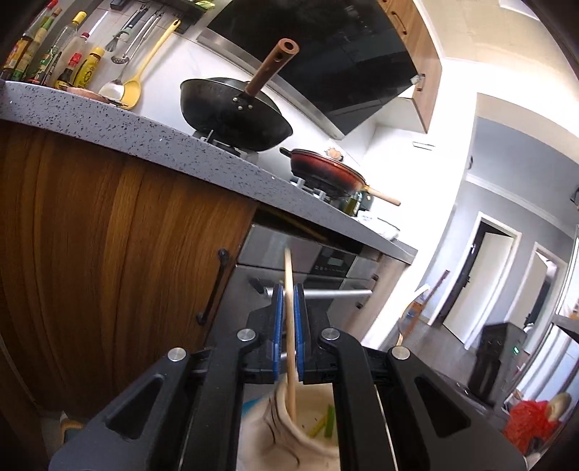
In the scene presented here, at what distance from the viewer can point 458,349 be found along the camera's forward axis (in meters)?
2.335

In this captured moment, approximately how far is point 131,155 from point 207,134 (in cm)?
33.8

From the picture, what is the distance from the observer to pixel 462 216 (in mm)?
2836

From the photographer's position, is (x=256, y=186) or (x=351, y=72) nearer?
(x=256, y=186)

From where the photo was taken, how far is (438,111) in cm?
102.3

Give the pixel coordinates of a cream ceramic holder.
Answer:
[275, 431]

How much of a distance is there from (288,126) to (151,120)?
0.426 metres

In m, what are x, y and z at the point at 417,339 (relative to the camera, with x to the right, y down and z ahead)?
(1.620, 1.261, 2.207)

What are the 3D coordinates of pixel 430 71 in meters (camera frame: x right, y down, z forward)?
(0.893, -1.026, 0.865)

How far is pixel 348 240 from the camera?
66.2 centimetres

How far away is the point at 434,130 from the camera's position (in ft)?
3.417

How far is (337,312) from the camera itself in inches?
28.61

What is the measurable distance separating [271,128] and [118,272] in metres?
0.469

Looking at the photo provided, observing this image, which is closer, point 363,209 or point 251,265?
point 251,265

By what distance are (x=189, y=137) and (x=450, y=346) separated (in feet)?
12.347

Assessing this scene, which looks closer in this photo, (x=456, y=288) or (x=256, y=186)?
(x=256, y=186)

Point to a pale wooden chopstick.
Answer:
(290,326)

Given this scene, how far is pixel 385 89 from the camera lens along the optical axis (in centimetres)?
86.6

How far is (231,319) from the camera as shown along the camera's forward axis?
0.420 meters
